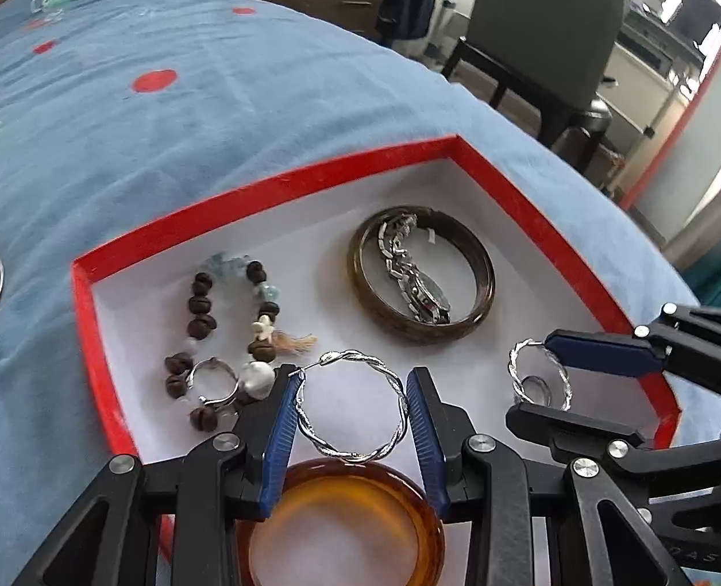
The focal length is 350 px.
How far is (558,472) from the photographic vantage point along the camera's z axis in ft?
0.226

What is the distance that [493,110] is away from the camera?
0.332 m

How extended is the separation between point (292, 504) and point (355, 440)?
1.35 inches

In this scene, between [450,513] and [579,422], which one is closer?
[450,513]

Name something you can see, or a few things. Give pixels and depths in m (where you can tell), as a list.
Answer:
- dark chair (547, 20): 0.562 m
- red-rimmed white tray (254, 192): 0.138 m
- twisted silver hoop (392, 388)
- bead bracelet (199, 327)
- dark bangle (467, 319)

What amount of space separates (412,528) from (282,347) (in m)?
0.088

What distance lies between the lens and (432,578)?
96mm

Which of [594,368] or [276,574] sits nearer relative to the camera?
[276,574]

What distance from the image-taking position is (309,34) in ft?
1.177

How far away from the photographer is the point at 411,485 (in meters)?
0.114

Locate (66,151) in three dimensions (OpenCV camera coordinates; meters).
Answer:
(-0.211, -0.100, 0.173)

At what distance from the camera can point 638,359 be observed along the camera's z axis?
0.384 ft

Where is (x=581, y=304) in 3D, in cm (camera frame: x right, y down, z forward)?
(11.6, 0.7, 16.1)

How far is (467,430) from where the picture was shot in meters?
0.085

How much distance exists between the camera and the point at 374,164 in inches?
6.56

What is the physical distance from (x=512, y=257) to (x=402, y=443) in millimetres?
120

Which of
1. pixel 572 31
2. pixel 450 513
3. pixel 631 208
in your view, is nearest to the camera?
pixel 450 513

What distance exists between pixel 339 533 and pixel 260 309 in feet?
0.304
